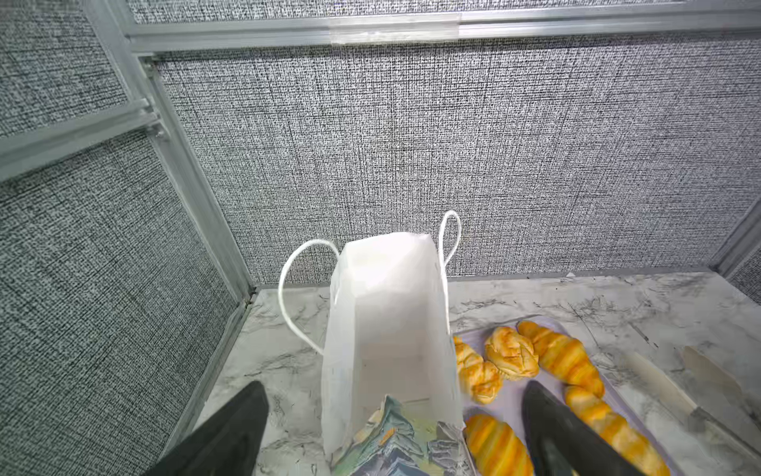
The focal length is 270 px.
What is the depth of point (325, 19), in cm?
36.9
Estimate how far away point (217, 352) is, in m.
0.581
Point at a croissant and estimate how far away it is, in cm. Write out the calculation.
Location: (564, 359)
Edges: (554, 375), (570, 337)
Size in pixels = √((570 − 554)² + (375 − 337)²) = 41 px
Real size ≈ 6.8 cm
Depth = focal length × real size ÷ size in pixels = 270 × 6.8 ÷ 41 = 44.8 cm
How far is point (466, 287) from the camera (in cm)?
62.9
